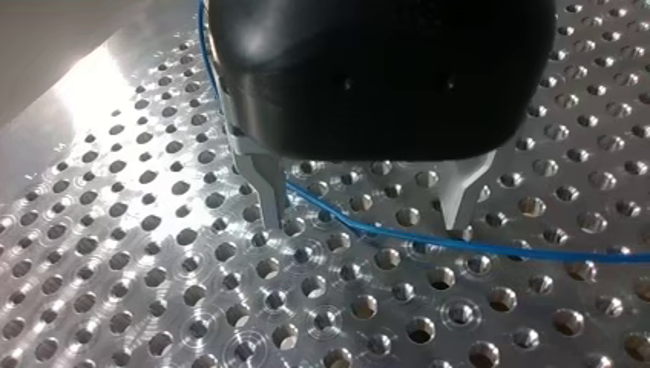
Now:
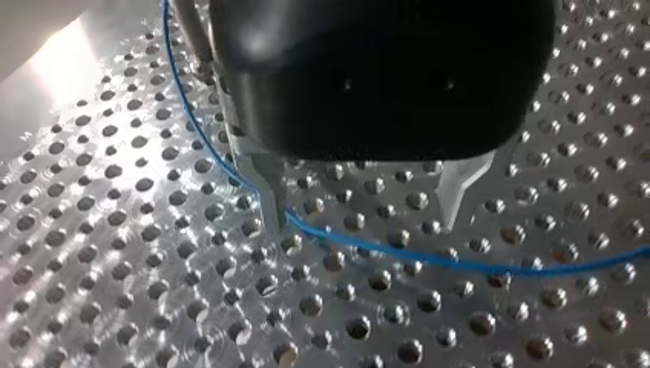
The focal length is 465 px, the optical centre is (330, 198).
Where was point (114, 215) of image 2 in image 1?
[147, 219]
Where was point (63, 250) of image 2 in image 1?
[93, 257]
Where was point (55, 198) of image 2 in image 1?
[87, 205]
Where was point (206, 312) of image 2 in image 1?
[247, 317]
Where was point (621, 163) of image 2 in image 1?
out of view
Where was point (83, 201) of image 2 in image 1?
[115, 207]
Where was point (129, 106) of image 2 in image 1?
[164, 114]
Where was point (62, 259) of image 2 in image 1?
[92, 267]
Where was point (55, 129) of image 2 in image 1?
[89, 139]
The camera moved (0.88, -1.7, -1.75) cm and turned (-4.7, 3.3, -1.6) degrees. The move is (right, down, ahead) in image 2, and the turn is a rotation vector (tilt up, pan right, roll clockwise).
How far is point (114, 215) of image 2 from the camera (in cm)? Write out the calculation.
Same point in image 1: (147, 219)
Lens distortion: small
Without the rotation = (147, 219) rotated by (4.7, -3.3, 1.6) degrees = (115, 175)
Parallax in y = 175 − 215 = -40 px
Pixels from centre = 175 − 198 = -23 px
Depth = (focal length × move down − pixels from centre × move ahead) / parallax = (465 × (-1.7) − (-23) × (-1.75)) / (-40) = (-790.5 − 40.25) / (-40) = -830.75 / (-40) = 20.8 cm
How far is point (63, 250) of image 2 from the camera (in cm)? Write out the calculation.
Same point in image 1: (93, 257)
Lens distortion: small
Without the rotation = (93, 257) rotated by (4.7, -3.3, 1.6) degrees = (59, 213)
Parallax in y = 213 − 250 = -37 px
Pixels from centre = 213 − 198 = 15 px
Depth = (focal length × move down − pixels from centre × move ahead) / parallax = (465 × (-1.7) − 15 × (-1.75)) / (-37) = (-790.5 − (-26.25)) / (-37) = -764.25 / (-37) = 20.7 cm
